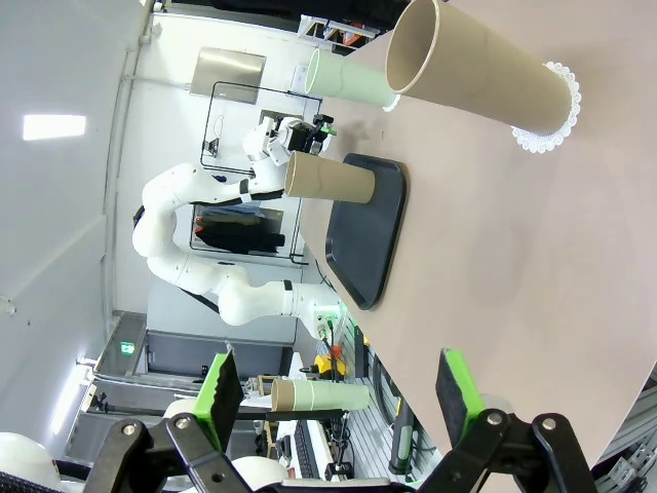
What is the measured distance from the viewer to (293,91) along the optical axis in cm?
405.3

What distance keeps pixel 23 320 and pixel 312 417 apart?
2591 millimetres

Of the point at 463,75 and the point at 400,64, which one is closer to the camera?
the point at 463,75

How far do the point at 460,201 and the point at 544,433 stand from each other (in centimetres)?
37.9

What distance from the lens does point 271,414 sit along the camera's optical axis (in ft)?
2.735

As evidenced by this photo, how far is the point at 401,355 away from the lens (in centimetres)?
52.6

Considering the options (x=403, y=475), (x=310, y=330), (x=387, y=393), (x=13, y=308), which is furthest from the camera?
(x=13, y=308)

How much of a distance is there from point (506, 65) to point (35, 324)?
331.1 centimetres

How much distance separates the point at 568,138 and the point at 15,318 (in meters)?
3.080

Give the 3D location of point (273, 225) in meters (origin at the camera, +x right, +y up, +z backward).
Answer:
(-0.669, 0.380, -4.427)

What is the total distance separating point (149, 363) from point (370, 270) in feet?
16.155

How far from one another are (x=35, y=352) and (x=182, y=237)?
7.851 feet

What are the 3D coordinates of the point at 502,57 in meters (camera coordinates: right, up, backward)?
(0.131, 0.151, -0.231)

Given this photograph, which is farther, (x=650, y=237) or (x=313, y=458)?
(x=313, y=458)

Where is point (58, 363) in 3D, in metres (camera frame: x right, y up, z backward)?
(-2.550, -0.997, -2.728)

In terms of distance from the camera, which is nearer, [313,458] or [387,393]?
[387,393]

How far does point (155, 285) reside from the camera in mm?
4372

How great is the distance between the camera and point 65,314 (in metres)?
2.884

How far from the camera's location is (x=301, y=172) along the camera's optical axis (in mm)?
632

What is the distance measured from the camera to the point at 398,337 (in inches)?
21.29

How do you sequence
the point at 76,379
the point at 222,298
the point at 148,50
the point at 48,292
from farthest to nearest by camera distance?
the point at 148,50
the point at 76,379
the point at 48,292
the point at 222,298

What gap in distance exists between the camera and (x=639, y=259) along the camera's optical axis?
0.667 ft

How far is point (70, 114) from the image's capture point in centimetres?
237.7
